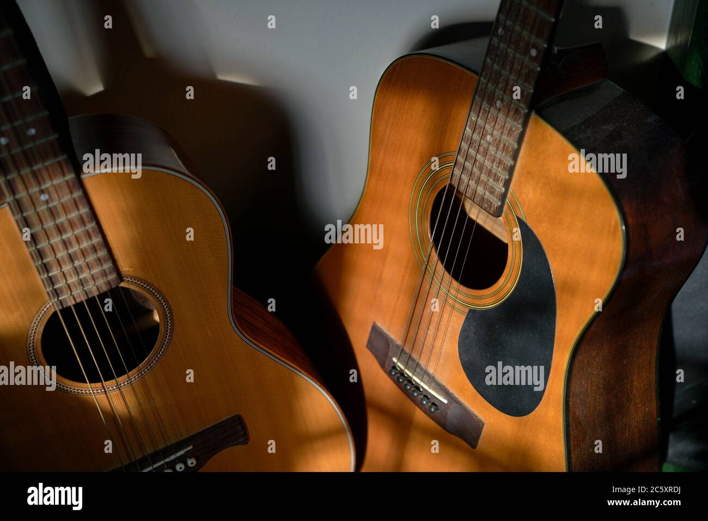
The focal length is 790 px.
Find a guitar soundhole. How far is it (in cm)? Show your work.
Pixel: (101, 337)
Opposite edges: (44, 358), (158, 314)
Size in the image = √((158 - 44)² + (358 - 314)²) = 122 px
Real size ≈ 10.7 cm
Depth = focal length × real size / size in the image = 790 × 10.7 / 122 = 69.3 cm
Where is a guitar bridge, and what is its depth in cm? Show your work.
Pixel: (193, 449)
Opposite edges: (113, 471), (245, 428)
Size in the image = √((245 - 113)² + (471 - 428)²) = 139 px
Real size ≈ 12.7 cm
Depth = focal length × real size / size in the image = 790 × 12.7 / 139 = 72.2 cm
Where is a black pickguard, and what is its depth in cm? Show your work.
Pixel: (514, 332)
Opposite edges: (494, 406), (535, 235)
Size in the image = √((535 - 494)² + (406 - 235)²) = 176 px
Real size ≈ 14.7 cm
Depth = focal length × real size / size in the image = 790 × 14.7 / 176 = 66.0 cm
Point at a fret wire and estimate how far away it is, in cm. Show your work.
Pixel: (64, 236)
Opposite edges: (29, 249), (95, 224)
Size in the image = √((95 - 29)² + (249 - 224)²) = 71 px
Real size ≈ 5.4 cm
Depth = focal length × real size / size in the image = 790 × 5.4 / 71 = 60.1 cm
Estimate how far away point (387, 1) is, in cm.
73.6
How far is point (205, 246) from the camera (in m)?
0.653
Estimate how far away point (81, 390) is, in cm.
66.7
